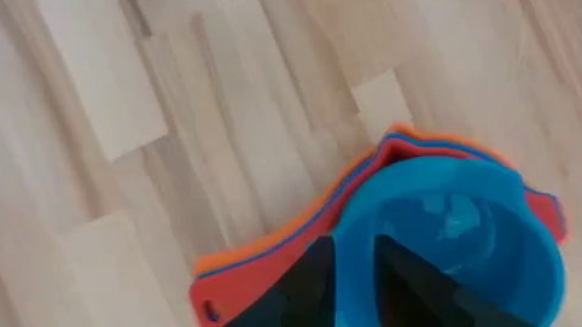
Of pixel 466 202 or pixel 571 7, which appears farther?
pixel 571 7

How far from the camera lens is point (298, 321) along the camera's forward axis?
6.0cm

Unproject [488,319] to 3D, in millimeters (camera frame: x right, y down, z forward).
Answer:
(31, 25, 58)

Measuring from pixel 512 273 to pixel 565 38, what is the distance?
12.0 cm

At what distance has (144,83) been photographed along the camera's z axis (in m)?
0.218

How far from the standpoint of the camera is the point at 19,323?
23.9 cm

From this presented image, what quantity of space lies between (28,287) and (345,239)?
0.695 feet

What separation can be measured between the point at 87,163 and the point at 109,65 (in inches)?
2.18

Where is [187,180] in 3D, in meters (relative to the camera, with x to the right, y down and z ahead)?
(-0.055, 0.009, 0.215)

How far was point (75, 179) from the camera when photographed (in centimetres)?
22.8

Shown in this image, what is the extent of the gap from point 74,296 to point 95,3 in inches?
6.48

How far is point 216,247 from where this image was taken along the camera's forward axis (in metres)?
0.213

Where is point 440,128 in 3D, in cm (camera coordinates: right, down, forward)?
(7.3, -1.7, 18.8)

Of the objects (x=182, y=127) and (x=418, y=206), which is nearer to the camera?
(x=418, y=206)

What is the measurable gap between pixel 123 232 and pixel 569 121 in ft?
0.777

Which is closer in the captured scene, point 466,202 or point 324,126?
point 466,202

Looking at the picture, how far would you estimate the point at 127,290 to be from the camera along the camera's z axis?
224 mm

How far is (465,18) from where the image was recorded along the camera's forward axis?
184mm

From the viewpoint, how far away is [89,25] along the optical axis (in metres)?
0.223

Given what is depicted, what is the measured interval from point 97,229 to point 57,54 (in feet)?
0.326

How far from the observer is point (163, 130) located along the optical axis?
21.7 centimetres
